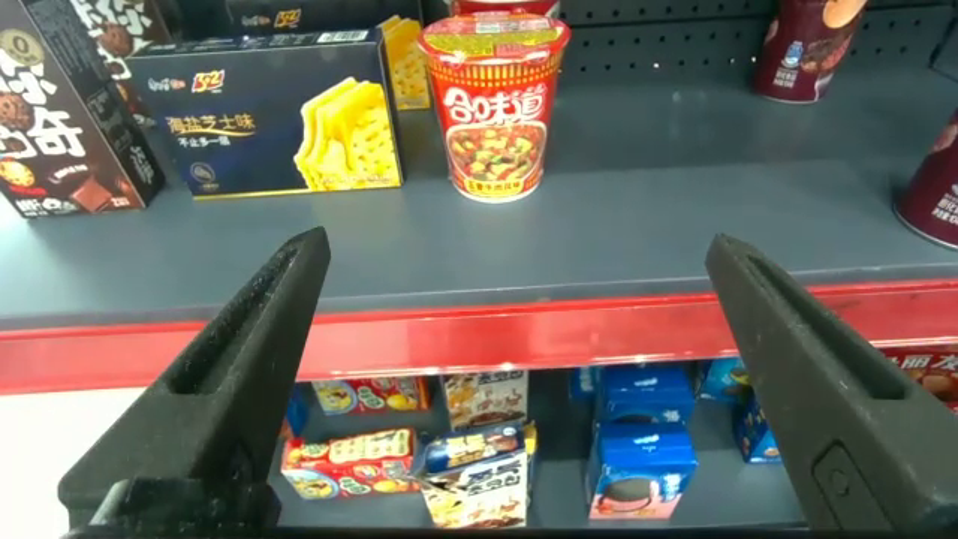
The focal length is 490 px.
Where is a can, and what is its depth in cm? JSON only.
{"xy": [494, 51], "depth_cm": 26.5}
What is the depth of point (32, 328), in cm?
26.7
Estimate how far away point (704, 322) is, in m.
0.273
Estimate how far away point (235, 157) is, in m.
0.317
